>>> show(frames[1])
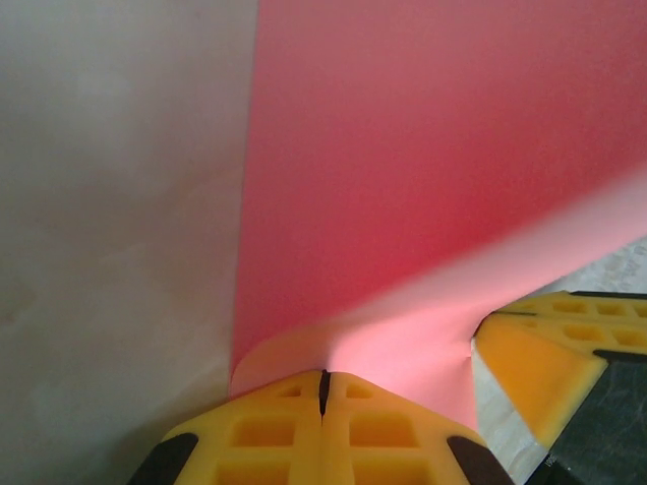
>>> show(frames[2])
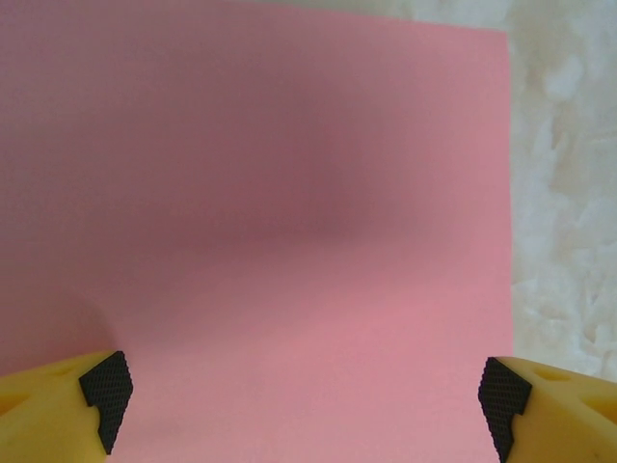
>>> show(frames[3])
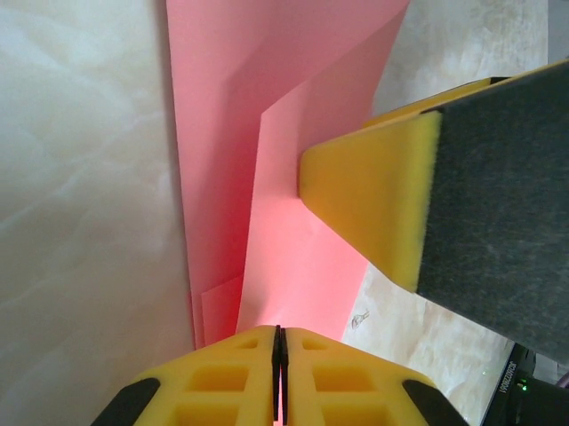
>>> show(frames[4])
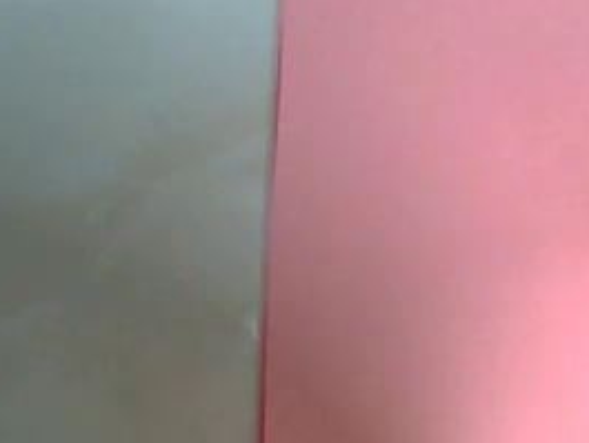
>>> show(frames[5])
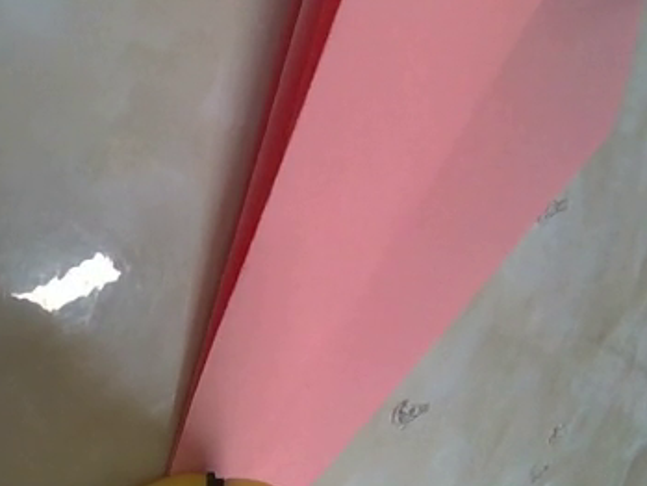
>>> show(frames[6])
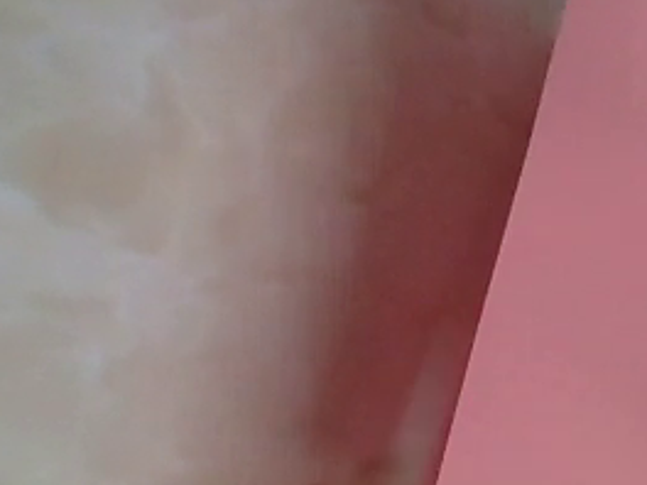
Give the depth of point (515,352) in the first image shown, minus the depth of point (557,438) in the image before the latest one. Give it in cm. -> -6.6
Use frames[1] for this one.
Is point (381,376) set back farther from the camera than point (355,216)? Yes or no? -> yes
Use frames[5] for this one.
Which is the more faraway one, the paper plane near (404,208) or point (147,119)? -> paper plane near (404,208)
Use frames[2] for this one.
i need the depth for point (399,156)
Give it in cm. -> 13.0
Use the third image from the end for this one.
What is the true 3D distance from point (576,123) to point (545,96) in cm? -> 0.5
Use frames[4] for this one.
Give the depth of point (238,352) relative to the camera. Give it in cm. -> 6.4
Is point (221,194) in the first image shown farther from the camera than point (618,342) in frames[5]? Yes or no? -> no
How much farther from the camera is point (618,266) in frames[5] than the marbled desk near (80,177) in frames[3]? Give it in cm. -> 12.2
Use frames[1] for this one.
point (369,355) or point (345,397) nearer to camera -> point (345,397)
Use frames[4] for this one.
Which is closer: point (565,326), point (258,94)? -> point (258,94)
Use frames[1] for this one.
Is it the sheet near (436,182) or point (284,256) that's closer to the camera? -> point (284,256)
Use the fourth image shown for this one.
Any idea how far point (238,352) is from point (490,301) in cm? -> 2.5
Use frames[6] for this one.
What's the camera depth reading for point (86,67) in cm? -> 15.6
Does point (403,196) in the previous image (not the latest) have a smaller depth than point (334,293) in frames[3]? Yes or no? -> yes
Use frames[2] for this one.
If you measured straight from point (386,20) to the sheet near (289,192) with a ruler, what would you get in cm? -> 6.6
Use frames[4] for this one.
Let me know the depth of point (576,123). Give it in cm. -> 7.5
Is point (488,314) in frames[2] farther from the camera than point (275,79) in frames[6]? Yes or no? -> no
